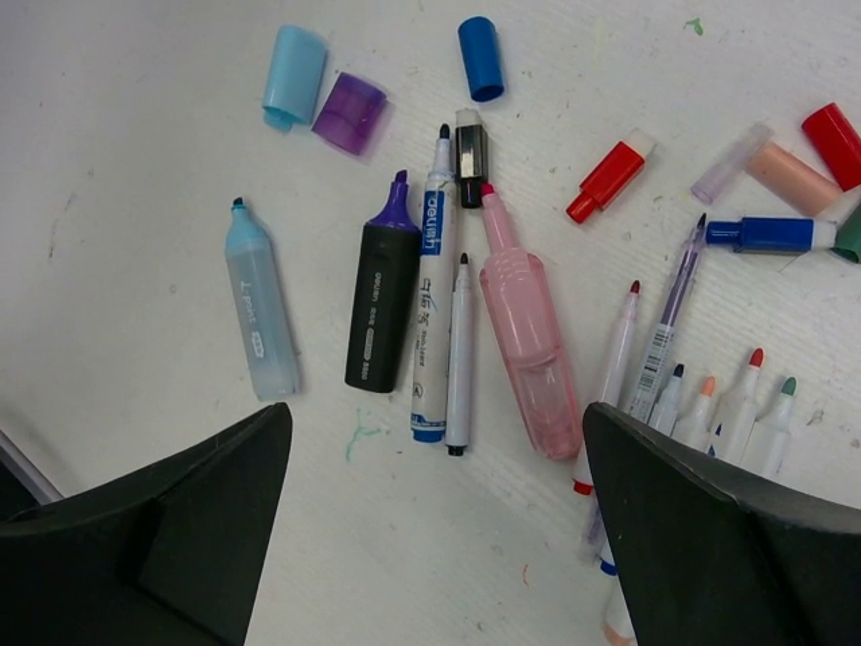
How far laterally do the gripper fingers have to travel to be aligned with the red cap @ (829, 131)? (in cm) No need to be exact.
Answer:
right: 14 cm
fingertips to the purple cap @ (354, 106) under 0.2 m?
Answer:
yes
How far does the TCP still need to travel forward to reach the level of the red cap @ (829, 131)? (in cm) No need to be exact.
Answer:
9 cm
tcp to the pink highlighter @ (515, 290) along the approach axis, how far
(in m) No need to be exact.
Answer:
0.07 m
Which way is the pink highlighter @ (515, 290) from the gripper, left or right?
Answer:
right
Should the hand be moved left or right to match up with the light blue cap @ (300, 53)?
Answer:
left
